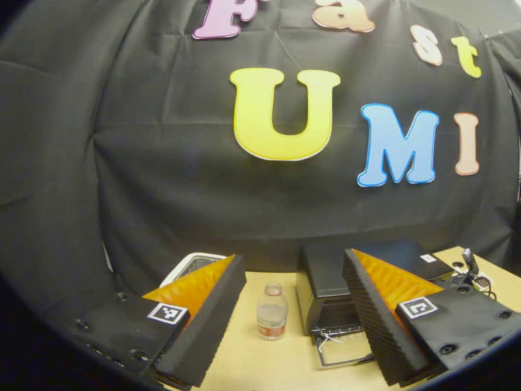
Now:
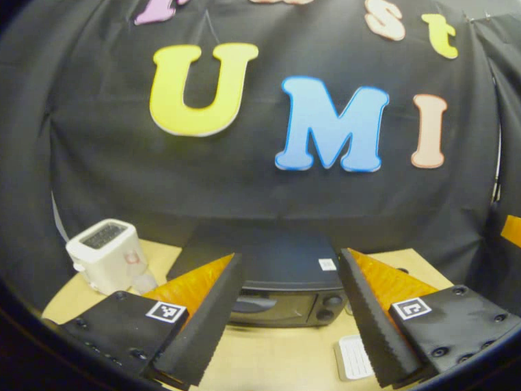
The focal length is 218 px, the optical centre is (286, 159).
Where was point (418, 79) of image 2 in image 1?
[456, 99]
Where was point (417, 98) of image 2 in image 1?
[457, 117]
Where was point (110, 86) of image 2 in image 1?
[171, 107]
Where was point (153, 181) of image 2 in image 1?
[235, 208]
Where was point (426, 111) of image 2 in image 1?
[464, 127]
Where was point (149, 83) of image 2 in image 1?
[228, 106]
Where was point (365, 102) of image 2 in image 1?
[423, 124]
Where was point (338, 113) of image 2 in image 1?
[404, 135]
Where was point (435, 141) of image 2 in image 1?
[471, 151]
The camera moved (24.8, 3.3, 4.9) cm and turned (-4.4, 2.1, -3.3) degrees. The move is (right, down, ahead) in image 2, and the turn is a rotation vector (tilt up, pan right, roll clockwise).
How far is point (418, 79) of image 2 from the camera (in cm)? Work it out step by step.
In image 1: (456, 99)
Lens distortion: too large to triangulate
Depth ≈ 67.9 cm
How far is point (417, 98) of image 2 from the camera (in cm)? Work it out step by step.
In image 1: (457, 117)
Lens distortion: too large to triangulate
Depth ≈ 69.0 cm
